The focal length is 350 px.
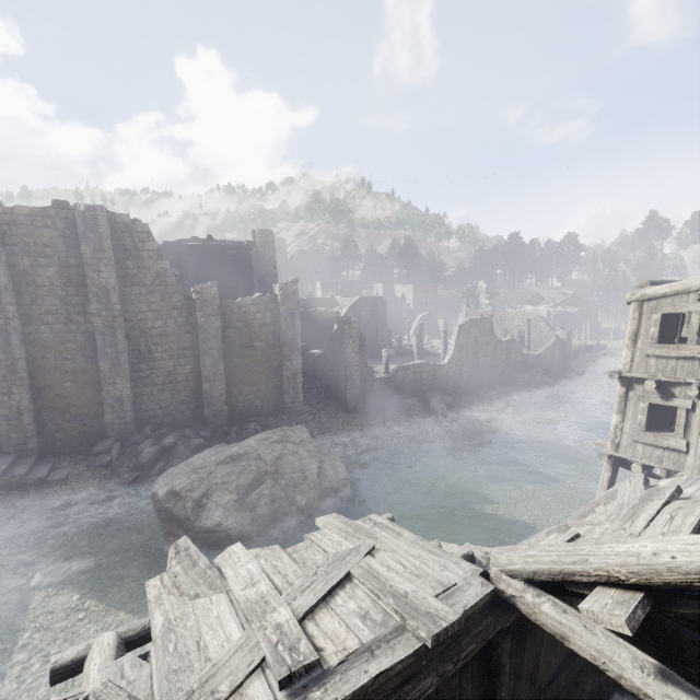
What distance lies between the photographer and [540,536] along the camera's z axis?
5664mm

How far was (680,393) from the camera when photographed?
10.5m

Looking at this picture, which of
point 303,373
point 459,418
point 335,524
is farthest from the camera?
point 303,373

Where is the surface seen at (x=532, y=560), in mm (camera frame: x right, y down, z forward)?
(2325, 2688, 4469)

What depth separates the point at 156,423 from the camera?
2067cm

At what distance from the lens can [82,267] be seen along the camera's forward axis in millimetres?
18109

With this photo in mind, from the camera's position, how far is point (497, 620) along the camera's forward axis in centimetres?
468

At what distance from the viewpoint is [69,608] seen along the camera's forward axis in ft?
36.2

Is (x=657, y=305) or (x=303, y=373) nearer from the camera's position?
(x=657, y=305)

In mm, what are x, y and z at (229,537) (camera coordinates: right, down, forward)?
(-4408, 6842, 12766)

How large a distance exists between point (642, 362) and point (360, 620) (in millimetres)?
12032

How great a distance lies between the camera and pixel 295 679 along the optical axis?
11.6 feet

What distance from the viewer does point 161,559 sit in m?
13.2

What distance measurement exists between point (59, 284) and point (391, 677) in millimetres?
21778

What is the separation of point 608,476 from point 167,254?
30.8 metres

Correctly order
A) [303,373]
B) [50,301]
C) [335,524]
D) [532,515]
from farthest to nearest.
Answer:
[303,373], [50,301], [532,515], [335,524]

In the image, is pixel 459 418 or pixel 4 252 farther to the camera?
pixel 459 418

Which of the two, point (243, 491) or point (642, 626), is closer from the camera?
point (642, 626)

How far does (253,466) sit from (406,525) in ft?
23.7

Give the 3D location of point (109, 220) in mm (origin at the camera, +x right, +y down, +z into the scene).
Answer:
(-12604, -6804, 18375)

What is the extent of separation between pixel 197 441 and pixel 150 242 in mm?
11343

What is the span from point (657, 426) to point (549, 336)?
32068mm

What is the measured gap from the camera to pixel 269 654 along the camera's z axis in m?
3.73
